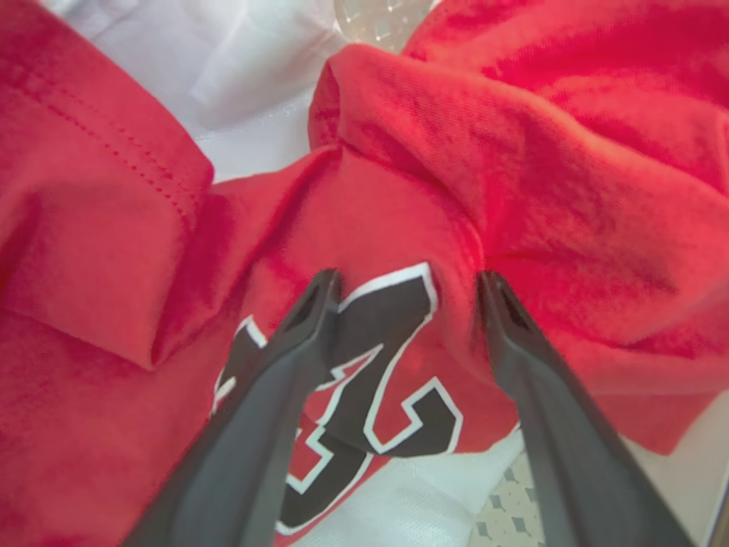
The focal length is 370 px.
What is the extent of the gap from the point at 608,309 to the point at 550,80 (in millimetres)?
65

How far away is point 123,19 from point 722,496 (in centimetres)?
21.2

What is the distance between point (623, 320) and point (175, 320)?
0.125 metres

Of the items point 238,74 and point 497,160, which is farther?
point 238,74

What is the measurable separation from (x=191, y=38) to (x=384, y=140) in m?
0.066

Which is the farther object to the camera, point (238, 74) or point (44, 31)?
point (238, 74)

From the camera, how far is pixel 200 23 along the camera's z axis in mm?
109

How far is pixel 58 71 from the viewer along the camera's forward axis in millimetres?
89

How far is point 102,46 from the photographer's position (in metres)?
0.096

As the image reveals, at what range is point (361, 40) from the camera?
0.396ft

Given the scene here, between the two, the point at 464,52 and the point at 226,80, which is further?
the point at 226,80

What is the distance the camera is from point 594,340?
3.78 inches

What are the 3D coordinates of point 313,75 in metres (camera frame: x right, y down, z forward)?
(-0.018, -0.070, 0.130)

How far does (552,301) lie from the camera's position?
0.099 m

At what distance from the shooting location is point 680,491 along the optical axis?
103 millimetres

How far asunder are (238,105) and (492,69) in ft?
0.290

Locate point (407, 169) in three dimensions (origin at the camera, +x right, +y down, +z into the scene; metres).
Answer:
(0.013, -0.030, 0.104)

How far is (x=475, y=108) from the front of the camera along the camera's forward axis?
8.9 cm

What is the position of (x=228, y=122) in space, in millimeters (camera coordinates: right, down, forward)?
(-50, -55, 137)

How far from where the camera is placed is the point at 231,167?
0.473 feet

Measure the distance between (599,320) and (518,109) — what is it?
0.059m
